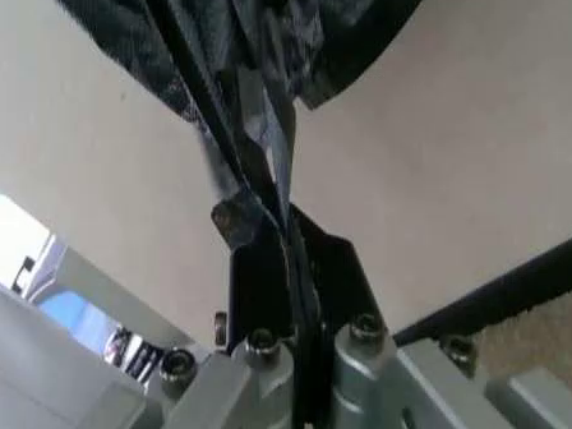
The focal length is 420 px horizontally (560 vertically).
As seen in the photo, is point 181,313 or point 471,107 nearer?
point 471,107

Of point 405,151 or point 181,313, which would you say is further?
point 181,313

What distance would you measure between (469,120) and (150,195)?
384 mm

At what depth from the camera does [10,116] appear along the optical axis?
507mm

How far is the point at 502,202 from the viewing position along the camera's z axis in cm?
46.0

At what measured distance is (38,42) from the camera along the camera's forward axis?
0.440m

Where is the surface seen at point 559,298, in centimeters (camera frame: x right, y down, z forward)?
(31.0, 7.2, 50.8)

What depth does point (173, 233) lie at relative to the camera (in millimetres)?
582

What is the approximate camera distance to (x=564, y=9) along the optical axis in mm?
351

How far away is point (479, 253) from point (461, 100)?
0.533 ft

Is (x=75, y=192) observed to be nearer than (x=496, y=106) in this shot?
No

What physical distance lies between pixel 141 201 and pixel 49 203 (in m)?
0.163

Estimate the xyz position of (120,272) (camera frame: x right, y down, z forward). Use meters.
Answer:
(-0.275, 0.072, 0.660)

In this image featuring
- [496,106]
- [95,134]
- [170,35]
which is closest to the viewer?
[170,35]

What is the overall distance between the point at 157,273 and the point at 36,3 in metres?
0.337

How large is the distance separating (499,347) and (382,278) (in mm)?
152

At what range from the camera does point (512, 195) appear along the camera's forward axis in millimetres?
455

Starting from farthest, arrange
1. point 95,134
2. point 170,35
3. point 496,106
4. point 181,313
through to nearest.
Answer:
point 181,313 > point 95,134 > point 496,106 > point 170,35

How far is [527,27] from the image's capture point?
363 millimetres

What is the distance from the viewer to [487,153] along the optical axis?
43.1cm

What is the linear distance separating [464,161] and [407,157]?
53 mm

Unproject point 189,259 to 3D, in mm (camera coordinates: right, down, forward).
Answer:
(-145, 51, 608)

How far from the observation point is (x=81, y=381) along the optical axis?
1195 mm
